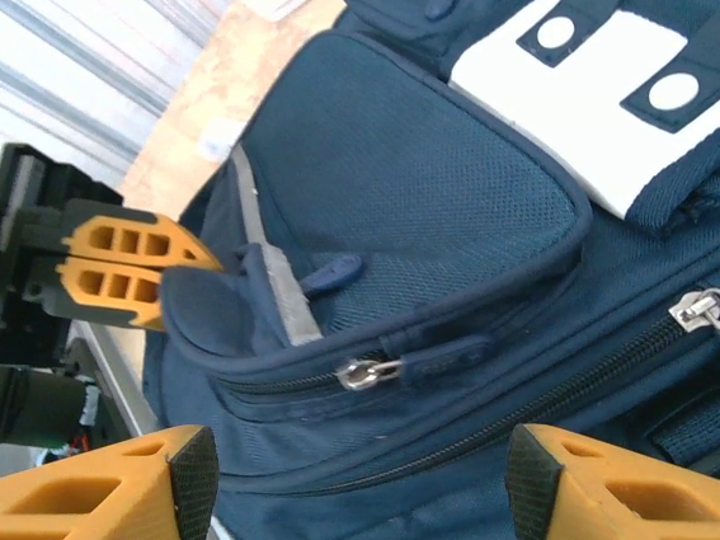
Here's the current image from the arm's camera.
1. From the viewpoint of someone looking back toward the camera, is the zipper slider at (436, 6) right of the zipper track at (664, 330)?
yes
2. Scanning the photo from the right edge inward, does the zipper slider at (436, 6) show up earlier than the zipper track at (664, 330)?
no
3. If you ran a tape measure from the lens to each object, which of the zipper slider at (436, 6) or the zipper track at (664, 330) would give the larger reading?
the zipper slider
